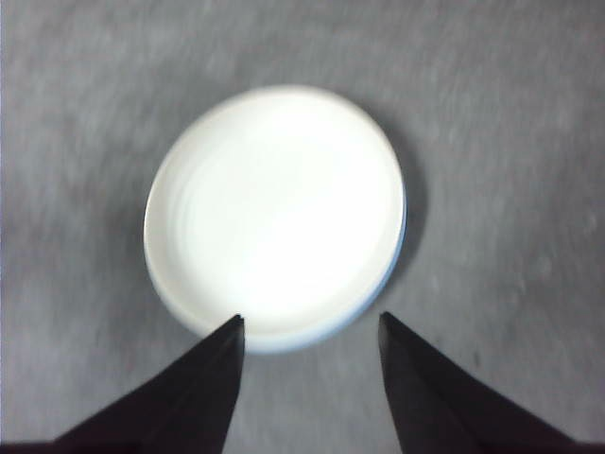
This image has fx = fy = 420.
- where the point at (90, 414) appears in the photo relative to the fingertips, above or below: below
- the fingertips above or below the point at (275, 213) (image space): below
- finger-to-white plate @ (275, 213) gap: 224 millimetres
